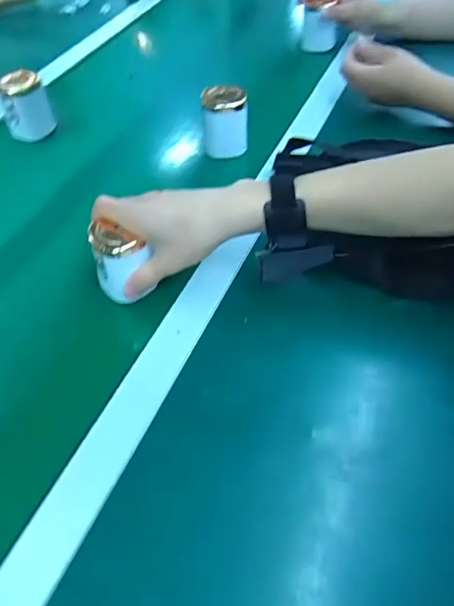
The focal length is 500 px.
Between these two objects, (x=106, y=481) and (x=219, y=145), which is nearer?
(x=106, y=481)

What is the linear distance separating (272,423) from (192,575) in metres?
0.136

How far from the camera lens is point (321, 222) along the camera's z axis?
0.430 meters

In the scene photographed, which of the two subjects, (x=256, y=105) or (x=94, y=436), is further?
(x=256, y=105)

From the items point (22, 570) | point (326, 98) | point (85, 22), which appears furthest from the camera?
point (85, 22)

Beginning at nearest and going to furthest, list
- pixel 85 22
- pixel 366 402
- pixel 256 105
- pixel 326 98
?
pixel 366 402 → pixel 326 98 → pixel 85 22 → pixel 256 105

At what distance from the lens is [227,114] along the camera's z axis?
1.991 ft

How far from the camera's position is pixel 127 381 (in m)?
0.435

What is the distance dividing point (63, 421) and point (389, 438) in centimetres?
31.4

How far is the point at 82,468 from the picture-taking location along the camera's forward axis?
39.3 centimetres

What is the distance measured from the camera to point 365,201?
413 mm

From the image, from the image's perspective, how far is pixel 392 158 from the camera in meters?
0.420

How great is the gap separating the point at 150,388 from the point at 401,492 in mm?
225

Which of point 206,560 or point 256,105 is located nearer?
point 206,560

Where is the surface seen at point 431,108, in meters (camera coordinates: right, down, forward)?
(0.273, -0.260, 0.672)

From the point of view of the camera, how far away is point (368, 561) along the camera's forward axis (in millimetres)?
381

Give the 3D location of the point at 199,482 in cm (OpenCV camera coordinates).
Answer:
(-2.3, 14.9, 40.8)

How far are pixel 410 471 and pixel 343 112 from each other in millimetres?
528

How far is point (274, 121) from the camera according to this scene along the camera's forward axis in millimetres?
1221

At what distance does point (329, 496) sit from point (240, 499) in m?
0.074

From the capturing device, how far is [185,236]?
0.434 m

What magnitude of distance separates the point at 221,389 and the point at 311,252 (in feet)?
0.483

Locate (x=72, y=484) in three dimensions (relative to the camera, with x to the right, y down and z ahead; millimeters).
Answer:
(-121, 142, 385)
